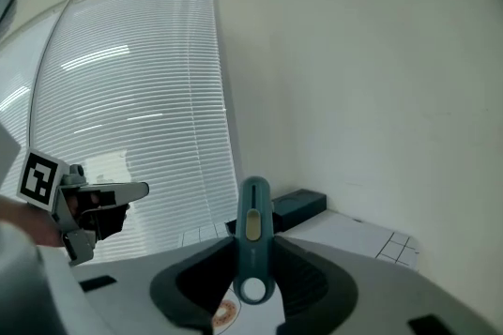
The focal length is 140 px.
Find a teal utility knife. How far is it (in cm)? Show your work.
Position in the image: (255, 233)
Edges: (236, 240), (272, 240)
Size in the image = 272 − 236 = 36 px
Physical size ≈ 2.7 cm
Distance from the camera = focal length × physical size / size in the image = 140 × 2.7 / 36 = 10.5 cm
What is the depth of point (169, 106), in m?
0.53
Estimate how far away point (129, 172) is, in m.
0.48
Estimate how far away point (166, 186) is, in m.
0.55
